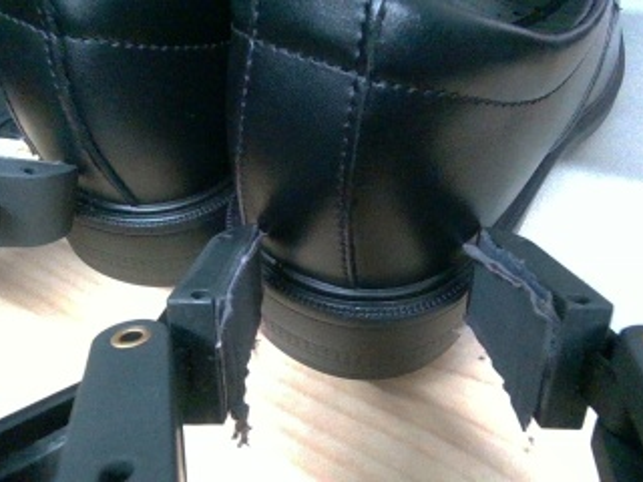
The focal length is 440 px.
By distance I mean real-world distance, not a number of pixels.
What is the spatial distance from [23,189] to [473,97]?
0.360 feet

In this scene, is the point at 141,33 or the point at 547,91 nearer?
the point at 547,91

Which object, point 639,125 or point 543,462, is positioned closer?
point 543,462

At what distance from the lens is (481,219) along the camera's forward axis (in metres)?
0.092

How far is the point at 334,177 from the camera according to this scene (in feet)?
0.256

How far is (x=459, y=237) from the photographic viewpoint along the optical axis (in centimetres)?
9.2

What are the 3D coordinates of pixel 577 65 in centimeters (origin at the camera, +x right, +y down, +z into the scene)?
(4.6, -3.1, 7.7)

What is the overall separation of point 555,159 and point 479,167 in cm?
13.3

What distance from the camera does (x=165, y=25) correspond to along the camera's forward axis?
0.108 metres

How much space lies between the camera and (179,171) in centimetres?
13.8

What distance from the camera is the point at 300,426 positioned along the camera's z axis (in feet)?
0.472

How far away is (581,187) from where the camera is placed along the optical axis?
18.4cm

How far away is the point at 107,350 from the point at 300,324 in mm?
53

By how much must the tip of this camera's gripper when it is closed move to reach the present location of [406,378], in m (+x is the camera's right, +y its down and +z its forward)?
(0.020, 0.041, 0.037)

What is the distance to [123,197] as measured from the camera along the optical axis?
5.43 inches

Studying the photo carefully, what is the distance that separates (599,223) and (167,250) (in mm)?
167

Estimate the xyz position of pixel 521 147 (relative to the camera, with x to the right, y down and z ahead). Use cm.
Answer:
(3.8, -1.8, 8.2)

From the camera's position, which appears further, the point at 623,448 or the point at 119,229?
the point at 119,229

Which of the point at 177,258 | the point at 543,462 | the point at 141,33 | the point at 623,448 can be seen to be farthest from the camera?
the point at 177,258

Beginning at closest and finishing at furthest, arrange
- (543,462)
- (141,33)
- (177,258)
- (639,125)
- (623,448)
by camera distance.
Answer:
(623,448) < (141,33) < (543,462) < (177,258) < (639,125)

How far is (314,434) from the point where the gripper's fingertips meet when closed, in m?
0.065

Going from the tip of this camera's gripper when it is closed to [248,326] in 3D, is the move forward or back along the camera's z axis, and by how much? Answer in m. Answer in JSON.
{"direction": "back", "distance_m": 0.028}

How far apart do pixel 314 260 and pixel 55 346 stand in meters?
0.130

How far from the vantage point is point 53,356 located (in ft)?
0.541

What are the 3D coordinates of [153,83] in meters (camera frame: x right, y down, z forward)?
(-0.045, -0.042, 0.116)

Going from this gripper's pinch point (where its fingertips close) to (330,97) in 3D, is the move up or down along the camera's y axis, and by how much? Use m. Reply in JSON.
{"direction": "up", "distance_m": 0.029}
